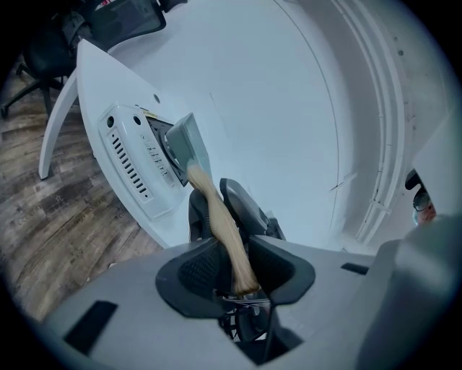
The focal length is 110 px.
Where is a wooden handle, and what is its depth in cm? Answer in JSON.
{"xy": [224, 227], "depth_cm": 10.0}
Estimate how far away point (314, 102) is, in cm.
70.6
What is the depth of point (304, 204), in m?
1.092
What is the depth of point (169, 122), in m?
0.364
